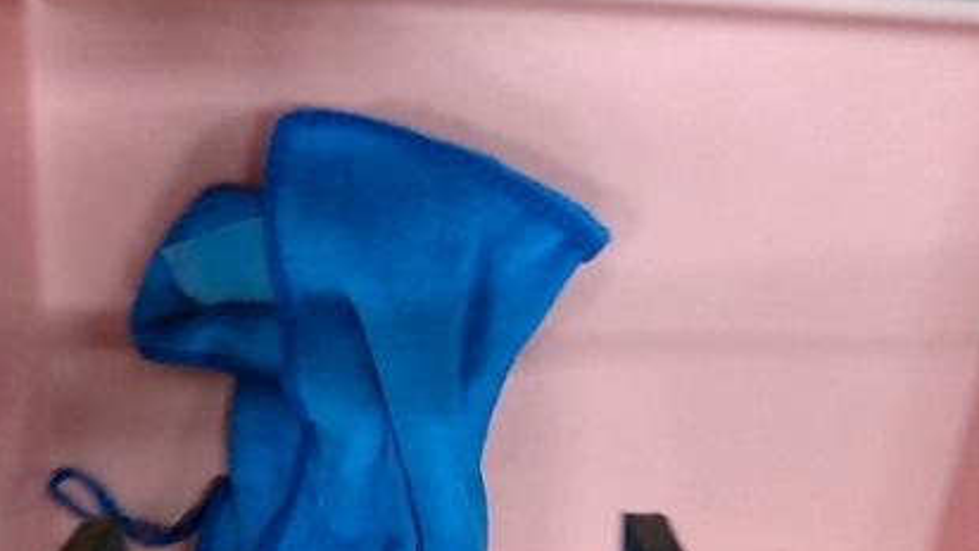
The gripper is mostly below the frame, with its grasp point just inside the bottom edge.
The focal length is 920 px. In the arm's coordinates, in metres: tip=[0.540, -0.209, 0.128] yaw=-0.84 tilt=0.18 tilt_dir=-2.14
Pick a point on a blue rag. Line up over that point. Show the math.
Blue rag: at (369, 295)
Going straight down, the gripper lands at: (375, 336)
Error right in the picture ≈ -0.002 m
Error up in the picture ≈ 0.011 m
Picture right, in the arm's axes = (cos(yaw), sin(yaw)) = (cos(-0.84), sin(-0.84)) = (0.667, -0.745)
Picture up, in the arm's axes = (-sin(yaw), cos(yaw)) = (0.745, 0.667)
Move = error right · picture right + error up · picture up = -0.002 · (0.667, -0.745) + 0.011 · (0.745, 0.667) = (0.007, 0.009) m
Target = tip + move = (0.540, -0.209) + (0.007, 0.009) = (0.547, -0.200) m
Distance to move = √(0.007² + 0.009²) = 0.011 m
Lined up to begin with (within 0.02 m)? 0.011 < 0.02, so yes
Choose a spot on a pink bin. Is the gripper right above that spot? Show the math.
Pink bin: at (875, 338)
Going straight down, the gripper lands at: (375, 336)
Error right in the picture ≈ 0.158 m
Error up in the picture ≈ -0.022 m
Picture right, in the arm's axes = (cos(yaw), sin(yaw)) = (cos(-0.84), sin(-0.84)) = (0.667, -0.745)
Picture up, in the arm's axes = (-sin(yaw), cos(yaw)) = (0.745, 0.667)
Move = error right · picture right + error up · picture up = 0.158 · (0.667, -0.745) + (-0.022) · (0.745, 0.667) = (0.089, -0.132) m
Target = tip + move = (0.540, -0.209) + (0.089, -0.132) = (0.629, -0.341) m
Distance to move = √(0.089² + (-0.132)²) = 0.159 m
Lined up (within 0.02 m)? 0.159 ≥ 0.02, so no
